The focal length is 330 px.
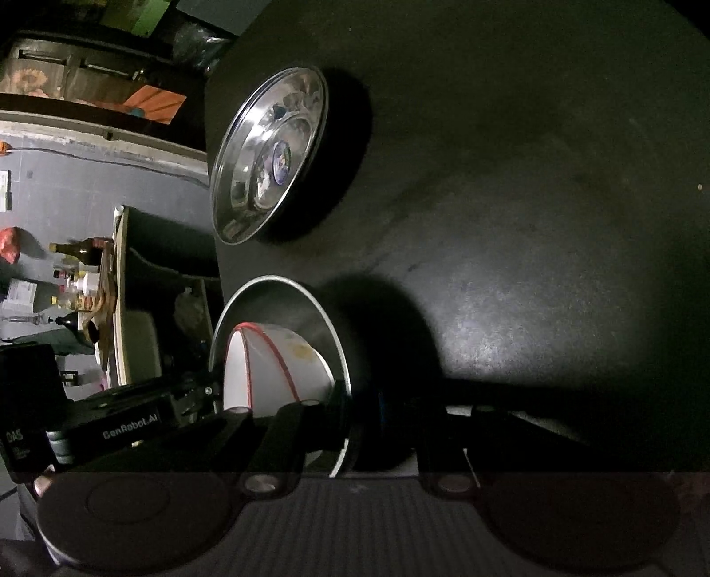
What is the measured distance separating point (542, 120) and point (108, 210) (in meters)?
1.187

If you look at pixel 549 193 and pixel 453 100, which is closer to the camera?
pixel 549 193

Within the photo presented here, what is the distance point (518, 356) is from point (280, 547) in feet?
0.426

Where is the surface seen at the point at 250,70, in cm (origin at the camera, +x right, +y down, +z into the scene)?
(-15.0, -32.4, 34.1)

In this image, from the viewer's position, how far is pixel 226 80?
39.1 centimetres

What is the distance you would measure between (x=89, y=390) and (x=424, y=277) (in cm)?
144.8

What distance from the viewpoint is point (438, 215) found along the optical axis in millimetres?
167

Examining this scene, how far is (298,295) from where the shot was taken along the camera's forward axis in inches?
6.70

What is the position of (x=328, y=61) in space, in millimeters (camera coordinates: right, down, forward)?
(-30, -226, 237)

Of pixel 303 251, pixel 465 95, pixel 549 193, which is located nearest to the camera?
pixel 549 193

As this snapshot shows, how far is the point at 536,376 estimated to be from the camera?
130 mm

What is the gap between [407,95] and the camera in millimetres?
182

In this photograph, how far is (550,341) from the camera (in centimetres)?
12.7

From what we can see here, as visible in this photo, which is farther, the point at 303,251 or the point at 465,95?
the point at 303,251

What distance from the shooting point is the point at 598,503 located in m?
0.040

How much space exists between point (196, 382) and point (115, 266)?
3.063 ft

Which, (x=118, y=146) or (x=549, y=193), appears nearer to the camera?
(x=549, y=193)

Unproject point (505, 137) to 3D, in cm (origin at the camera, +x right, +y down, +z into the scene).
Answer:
(7.5, -8.9, 14.2)

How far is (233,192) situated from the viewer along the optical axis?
278mm

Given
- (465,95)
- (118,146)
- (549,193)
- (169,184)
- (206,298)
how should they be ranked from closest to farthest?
(549,193), (465,95), (118,146), (169,184), (206,298)

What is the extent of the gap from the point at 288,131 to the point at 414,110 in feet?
0.384

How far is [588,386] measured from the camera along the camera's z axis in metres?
0.114

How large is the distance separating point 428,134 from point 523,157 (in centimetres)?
6.1
